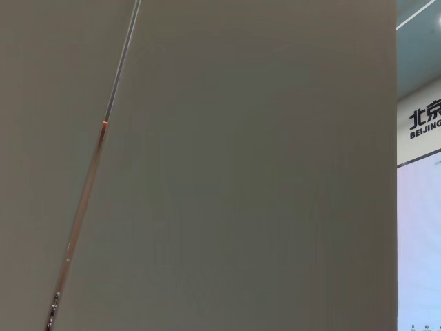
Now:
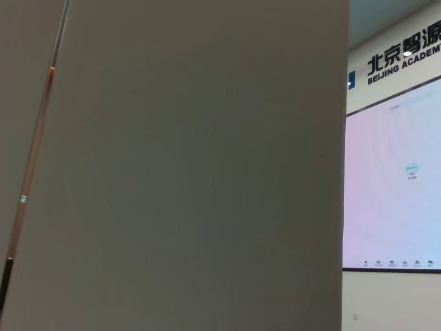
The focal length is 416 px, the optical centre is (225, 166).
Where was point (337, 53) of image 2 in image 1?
[385, 118]
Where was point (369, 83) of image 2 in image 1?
[412, 137]
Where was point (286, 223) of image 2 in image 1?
[334, 299]
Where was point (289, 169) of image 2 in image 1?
[337, 240]
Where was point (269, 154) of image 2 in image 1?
[315, 222]
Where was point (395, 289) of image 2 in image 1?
out of view
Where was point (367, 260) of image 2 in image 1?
[415, 324]
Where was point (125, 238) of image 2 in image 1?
[163, 313]
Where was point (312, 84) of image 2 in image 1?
[359, 149]
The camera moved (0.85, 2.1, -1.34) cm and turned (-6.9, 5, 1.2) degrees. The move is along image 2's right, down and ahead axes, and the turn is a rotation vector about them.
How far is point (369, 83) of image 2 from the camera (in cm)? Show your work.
Same point in image 1: (412, 137)
Lens distortion: small
Corrected for the turn = (412, 137) rotated by (6.9, -5, -1.2) degrees = (371, 84)
Shift in x = 371 - 369 = 2 px, too small to triangulate
Depth by eye: about 615.9 cm
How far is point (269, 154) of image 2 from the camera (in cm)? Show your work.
Same point in image 1: (315, 222)
Lens distortion: small
Corrected for the turn = (315, 222) rotated by (6.9, -5, -1.2) degrees = (278, 170)
Shift in y = 170 - 154 = 16 px
Pixels from centre = 170 - 166 = 4 px
Depth = (focal length * move down - pixels from centre * move ahead) / shift = (416 * 2.1 - 4 * (-1.34)) / 16 = (873.6 - (-5.36)) / 16 = 878.96 / 16 = 54.9 cm
